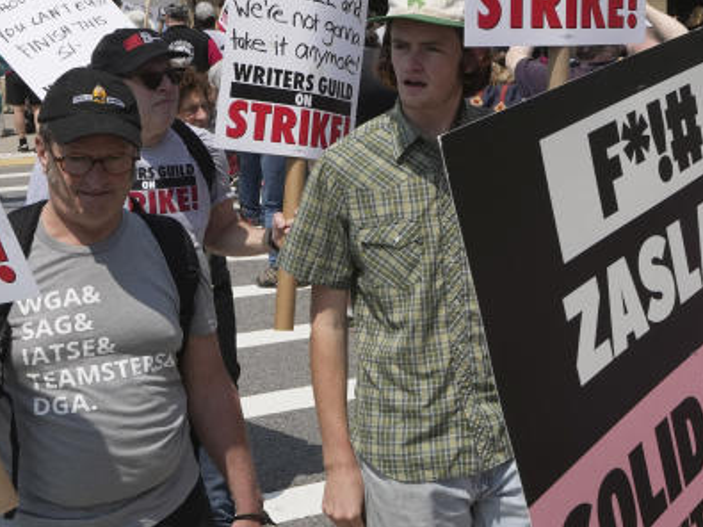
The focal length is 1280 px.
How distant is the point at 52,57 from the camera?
5.86 metres

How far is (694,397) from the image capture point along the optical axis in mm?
1543

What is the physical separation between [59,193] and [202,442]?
2.36 ft

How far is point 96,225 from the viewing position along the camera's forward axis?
3.03 metres

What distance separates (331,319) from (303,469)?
129 inches

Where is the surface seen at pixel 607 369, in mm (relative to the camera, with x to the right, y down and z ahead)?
(274, 113, 1348)

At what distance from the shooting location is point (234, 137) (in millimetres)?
5628

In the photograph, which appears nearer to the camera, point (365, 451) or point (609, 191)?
point (609, 191)

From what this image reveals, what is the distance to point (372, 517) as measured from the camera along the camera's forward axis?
10.5 ft

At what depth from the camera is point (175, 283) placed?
3.11m

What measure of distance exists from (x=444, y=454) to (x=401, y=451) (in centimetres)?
10

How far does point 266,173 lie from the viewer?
33.1 feet

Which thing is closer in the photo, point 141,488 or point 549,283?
point 549,283

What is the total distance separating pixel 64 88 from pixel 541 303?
2022mm

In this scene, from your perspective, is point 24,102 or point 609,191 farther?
point 24,102

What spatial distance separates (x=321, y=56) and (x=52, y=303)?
3.04 metres

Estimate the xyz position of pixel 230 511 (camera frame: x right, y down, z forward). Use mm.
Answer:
(-397, 825, 4327)

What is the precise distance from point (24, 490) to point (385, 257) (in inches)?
38.8

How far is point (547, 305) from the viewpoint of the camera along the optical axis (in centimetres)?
125

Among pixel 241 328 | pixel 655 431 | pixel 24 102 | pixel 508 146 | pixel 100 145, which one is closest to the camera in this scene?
pixel 508 146

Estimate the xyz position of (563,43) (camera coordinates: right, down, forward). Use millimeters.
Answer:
(767, -796, 4558)

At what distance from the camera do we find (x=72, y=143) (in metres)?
2.91

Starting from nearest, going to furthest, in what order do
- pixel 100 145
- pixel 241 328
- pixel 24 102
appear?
pixel 100 145 < pixel 241 328 < pixel 24 102
